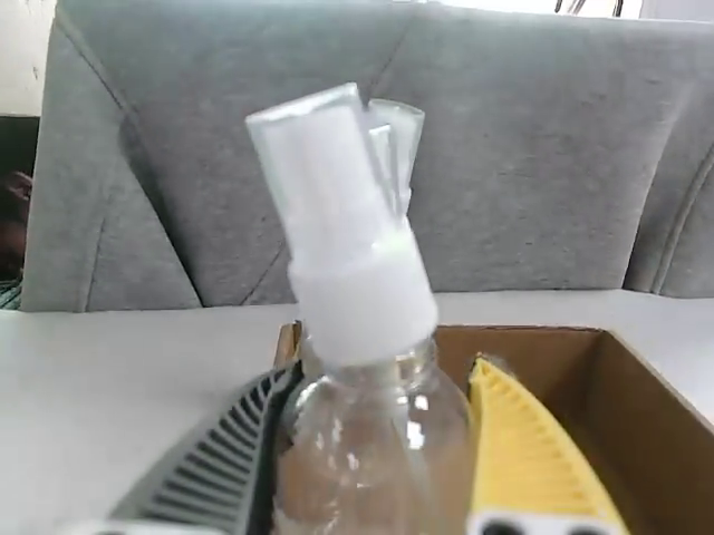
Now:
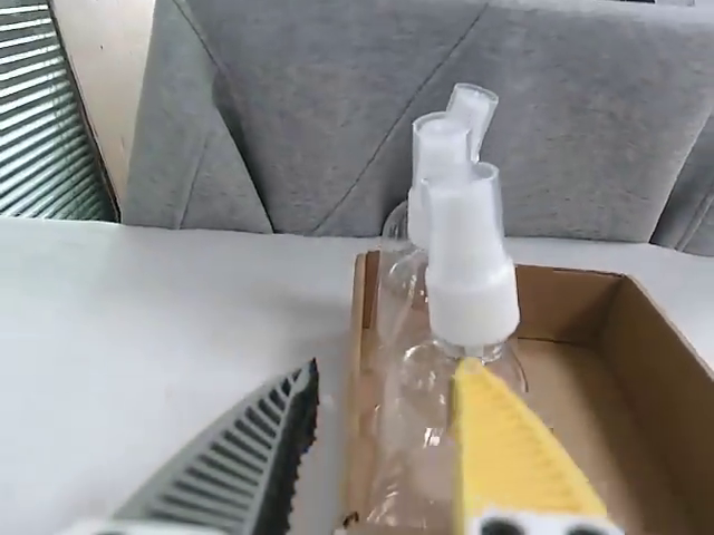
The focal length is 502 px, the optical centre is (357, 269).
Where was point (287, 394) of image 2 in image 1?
on the gripper
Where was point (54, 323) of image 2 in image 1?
out of view
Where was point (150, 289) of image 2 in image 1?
[36, 394]
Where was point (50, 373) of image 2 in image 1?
out of view
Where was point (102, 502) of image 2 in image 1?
out of view
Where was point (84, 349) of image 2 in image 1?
out of view
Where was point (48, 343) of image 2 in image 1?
out of view
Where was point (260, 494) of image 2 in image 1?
on the gripper
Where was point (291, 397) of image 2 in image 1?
on the gripper
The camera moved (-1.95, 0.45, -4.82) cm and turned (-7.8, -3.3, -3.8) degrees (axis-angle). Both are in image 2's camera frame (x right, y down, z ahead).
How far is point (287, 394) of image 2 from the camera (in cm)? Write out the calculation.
Match in image 1: it moves with the camera, so can't triangulate
Depth ≈ 10.8 cm
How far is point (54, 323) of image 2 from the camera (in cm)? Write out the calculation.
Match in image 1: out of view, so can't triangulate
Depth ≈ 28.6 cm
